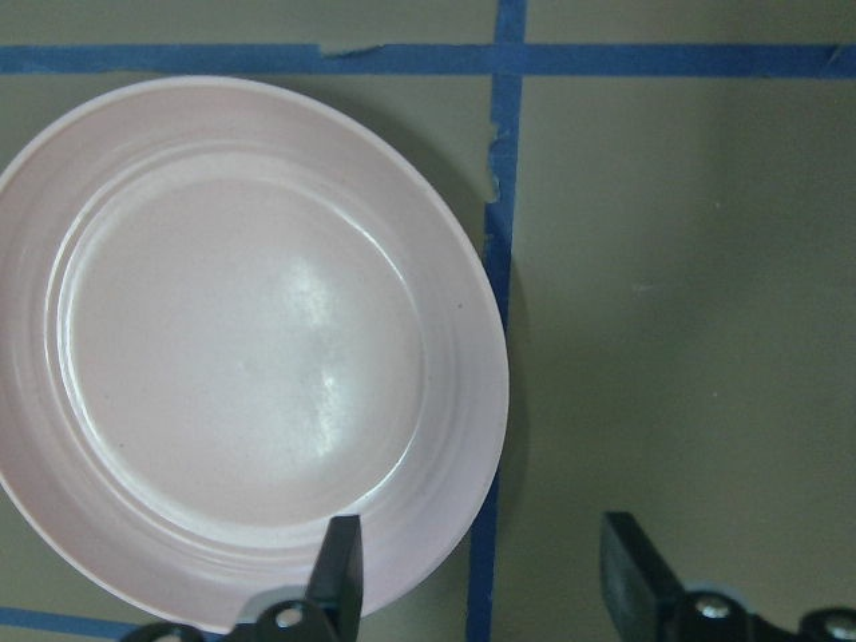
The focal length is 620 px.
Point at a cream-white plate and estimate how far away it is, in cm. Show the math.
Position in the image: (254, 344)
Endpoints: (254, 83), (254, 593)
Size in pixels = 593 − 83 = 510 px
Physical size ≈ 19.2 cm
Distance from the camera = focal length × physical size ÷ size in pixels = 620 × 19.2 ÷ 510 = 23.3 cm
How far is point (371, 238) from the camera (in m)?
0.221
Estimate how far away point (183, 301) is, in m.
0.236
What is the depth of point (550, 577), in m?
0.246
